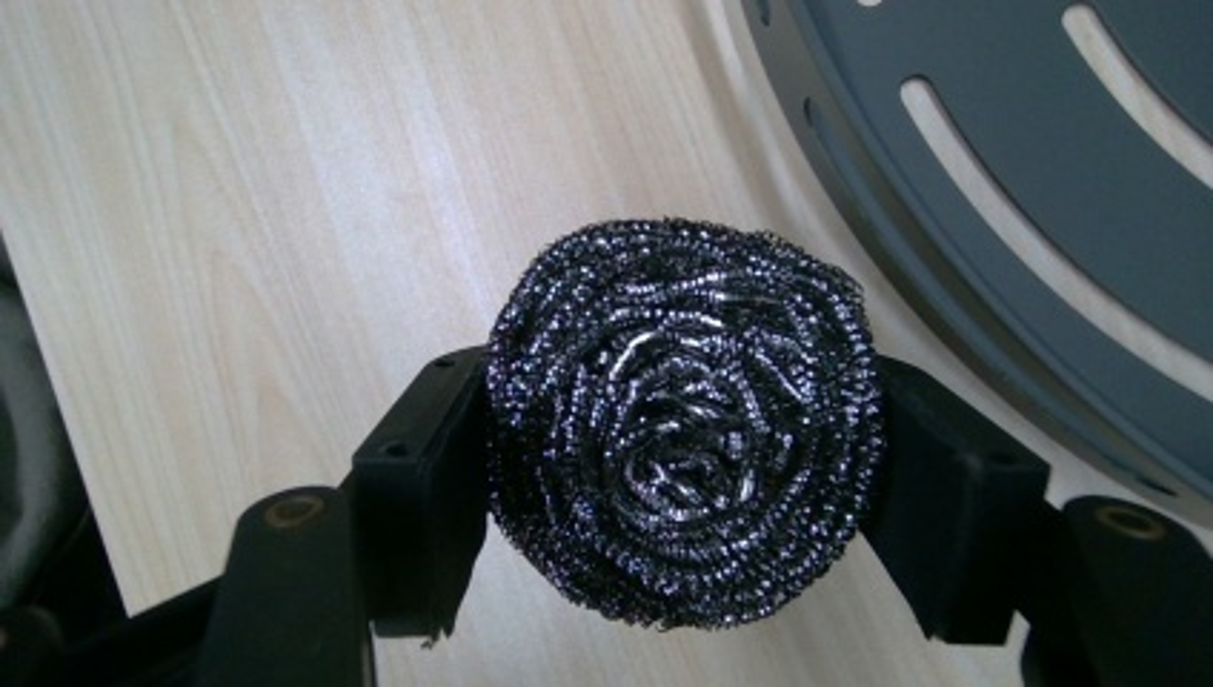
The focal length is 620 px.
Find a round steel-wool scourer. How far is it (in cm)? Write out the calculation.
Pixel: (688, 439)
Endpoints: (685, 221), (685, 625)
Span in pixels = 625 - 221 = 404 px
Real span ≈ 4.6 cm
Depth = focal length × real span / span in pixels = 620 × 4.6 / 404 = 7.1 cm
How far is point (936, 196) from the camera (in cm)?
15.6
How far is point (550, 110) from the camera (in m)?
0.170
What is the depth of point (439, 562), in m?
0.069
